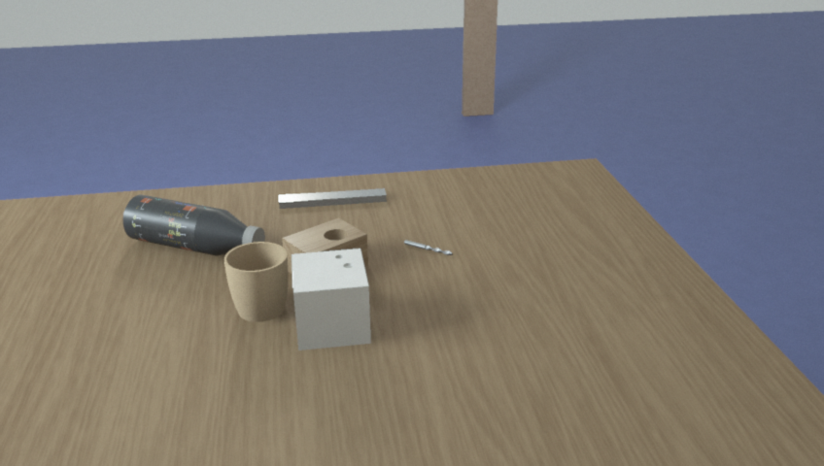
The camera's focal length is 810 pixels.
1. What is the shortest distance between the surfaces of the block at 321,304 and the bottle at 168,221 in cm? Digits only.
11
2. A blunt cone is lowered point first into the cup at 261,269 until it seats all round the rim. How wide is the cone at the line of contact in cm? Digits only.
6
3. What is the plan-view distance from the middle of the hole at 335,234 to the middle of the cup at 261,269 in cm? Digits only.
12
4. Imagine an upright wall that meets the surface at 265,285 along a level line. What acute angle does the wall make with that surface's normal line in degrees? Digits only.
87
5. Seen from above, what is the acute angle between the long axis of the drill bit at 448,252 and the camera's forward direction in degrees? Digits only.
60
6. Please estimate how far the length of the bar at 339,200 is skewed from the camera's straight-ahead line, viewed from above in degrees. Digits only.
82
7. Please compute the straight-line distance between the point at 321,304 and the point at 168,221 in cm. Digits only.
29
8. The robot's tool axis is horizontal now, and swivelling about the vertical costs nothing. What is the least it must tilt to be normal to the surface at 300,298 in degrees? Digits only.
0
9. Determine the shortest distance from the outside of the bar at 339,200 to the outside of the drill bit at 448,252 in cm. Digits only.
13
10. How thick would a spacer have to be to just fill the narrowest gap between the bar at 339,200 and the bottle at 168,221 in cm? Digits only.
11
